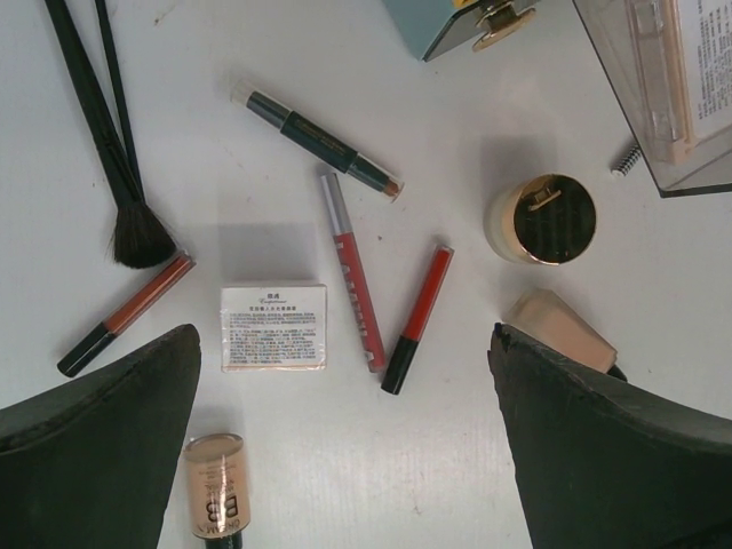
The displacement taking the black brush at (145, 246) to the beige foundation bottle at (213, 452), expressed in the camera's left/right, up/down and forward/back, is 4 cm right, 12 cm down and 0 cm back.
To line up with the gripper, the small white box at (273, 315) must be moved to the right in this image.
Along the image's vertical axis, the beige foundation bottle is displaced from the small white box at (273, 315) in this direction: down.
